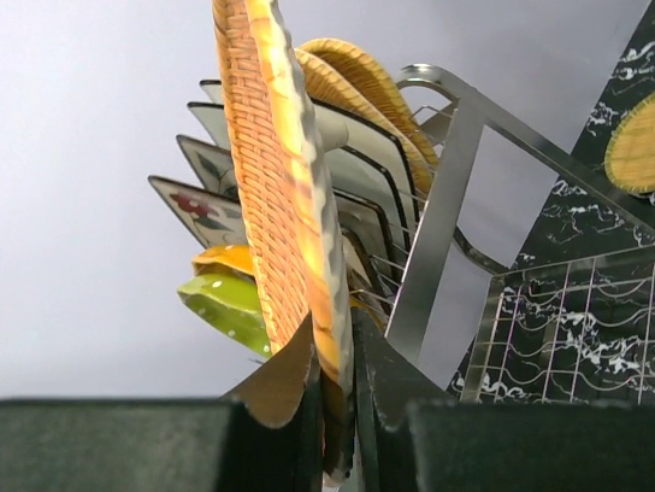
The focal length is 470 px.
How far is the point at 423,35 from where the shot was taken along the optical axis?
711 mm

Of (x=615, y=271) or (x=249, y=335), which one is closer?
(x=249, y=335)

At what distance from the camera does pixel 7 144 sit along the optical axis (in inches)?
24.17

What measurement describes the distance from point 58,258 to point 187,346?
8.26 inches

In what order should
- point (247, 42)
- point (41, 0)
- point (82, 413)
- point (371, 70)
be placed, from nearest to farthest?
point (82, 413) → point (247, 42) → point (371, 70) → point (41, 0)

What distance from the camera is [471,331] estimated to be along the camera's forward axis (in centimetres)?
81.3

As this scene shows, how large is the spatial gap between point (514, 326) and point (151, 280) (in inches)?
21.97

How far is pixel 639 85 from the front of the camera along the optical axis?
0.723m

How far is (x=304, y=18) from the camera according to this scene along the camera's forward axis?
66.9 cm

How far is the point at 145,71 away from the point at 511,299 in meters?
0.643

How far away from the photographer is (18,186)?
622mm

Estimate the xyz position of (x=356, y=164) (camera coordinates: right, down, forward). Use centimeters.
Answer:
(2.1, -5.8, 33.5)

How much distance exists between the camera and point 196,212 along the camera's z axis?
43.8 centimetres

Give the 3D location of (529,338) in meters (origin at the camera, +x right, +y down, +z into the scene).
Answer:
(0.307, 0.140, 0.696)

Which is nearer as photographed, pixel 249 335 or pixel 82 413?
pixel 82 413

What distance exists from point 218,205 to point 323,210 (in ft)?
1.075

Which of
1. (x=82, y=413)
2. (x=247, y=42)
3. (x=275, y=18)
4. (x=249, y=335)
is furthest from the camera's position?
(x=249, y=335)

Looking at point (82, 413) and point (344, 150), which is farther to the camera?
point (344, 150)

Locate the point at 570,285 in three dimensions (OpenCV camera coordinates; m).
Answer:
(0.359, 0.058, 0.674)

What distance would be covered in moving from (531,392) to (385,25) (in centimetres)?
57.4

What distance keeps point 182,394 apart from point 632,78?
875 millimetres

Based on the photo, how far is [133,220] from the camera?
65.8 centimetres

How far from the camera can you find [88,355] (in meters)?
0.667
